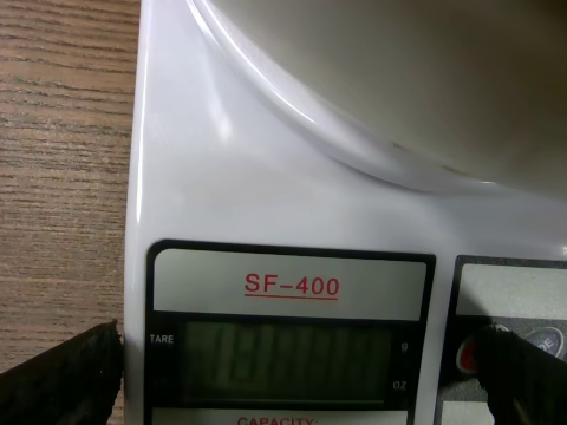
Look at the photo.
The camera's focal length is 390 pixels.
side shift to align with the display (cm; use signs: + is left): 0.5
